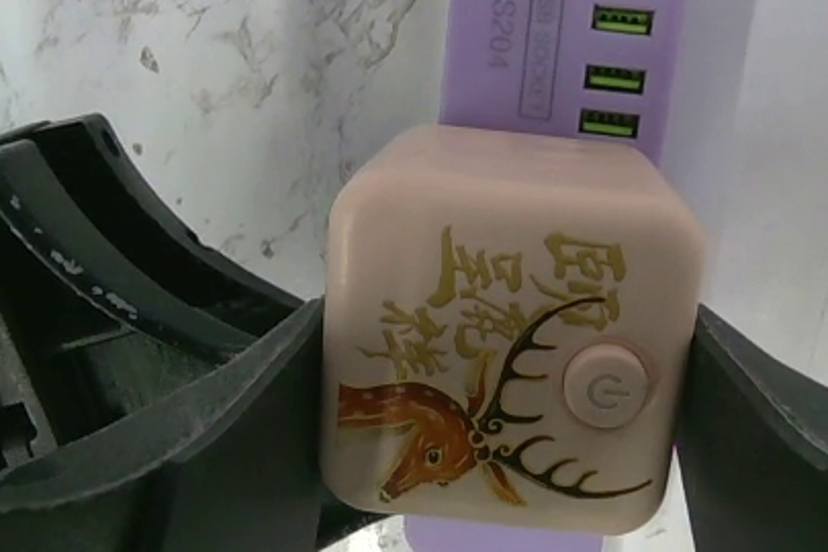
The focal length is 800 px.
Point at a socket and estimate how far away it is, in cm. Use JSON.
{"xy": [569, 1], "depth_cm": 16.9}
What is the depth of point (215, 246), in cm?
28.1
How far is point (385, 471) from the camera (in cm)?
12.3
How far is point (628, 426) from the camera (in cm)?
12.0
